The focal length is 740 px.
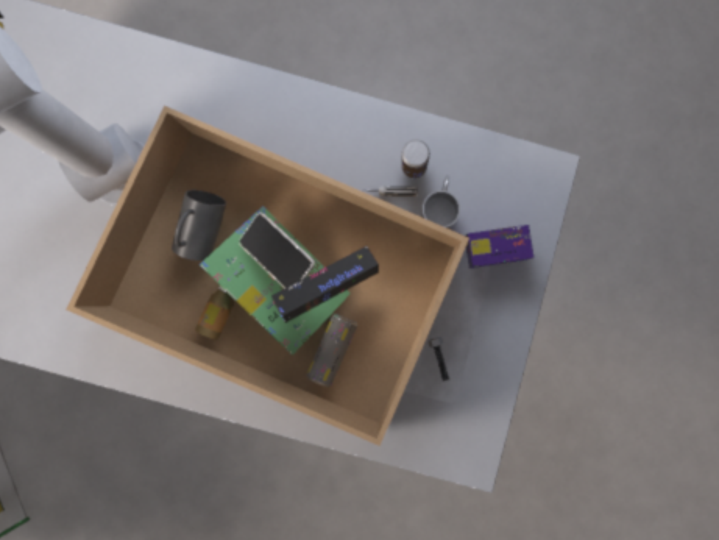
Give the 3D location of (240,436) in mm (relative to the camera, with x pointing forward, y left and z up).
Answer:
(2290, 350, -495)

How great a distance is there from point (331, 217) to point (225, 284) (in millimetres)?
251

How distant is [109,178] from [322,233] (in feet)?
1.33

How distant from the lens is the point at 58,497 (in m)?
2.31

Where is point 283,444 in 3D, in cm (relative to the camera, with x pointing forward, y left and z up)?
(228.2, 22.5, -51.9)

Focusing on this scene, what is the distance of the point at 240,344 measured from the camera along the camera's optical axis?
4.951ft

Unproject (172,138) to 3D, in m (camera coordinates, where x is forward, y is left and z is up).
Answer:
(1.443, 0.354, 0.252)

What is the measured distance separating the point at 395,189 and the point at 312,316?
30.0 centimetres

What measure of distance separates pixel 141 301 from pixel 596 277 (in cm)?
137.6

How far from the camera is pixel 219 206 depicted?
4.675ft

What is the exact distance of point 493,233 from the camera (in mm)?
1417

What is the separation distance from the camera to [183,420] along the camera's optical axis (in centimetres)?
230.0

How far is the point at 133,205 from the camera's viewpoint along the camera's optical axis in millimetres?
1409

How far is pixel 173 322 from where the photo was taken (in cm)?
151.8

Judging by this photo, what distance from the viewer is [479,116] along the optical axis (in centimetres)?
229.3

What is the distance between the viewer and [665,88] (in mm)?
2267
